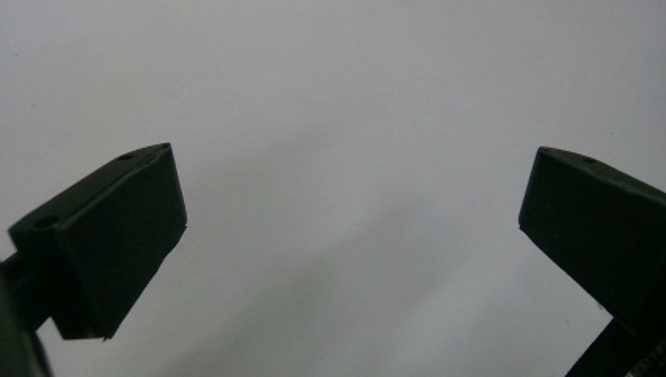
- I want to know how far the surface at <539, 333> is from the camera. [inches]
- Close to 5.7 in.
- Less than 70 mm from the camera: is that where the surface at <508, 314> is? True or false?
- False.
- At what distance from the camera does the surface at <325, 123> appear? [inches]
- About 7.8 in from the camera.
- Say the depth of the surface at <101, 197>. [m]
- Around 0.061 m.
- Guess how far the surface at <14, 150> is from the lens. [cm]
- About 17.5 cm from the camera.
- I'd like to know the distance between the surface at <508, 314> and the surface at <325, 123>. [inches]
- About 5.2 in apart.
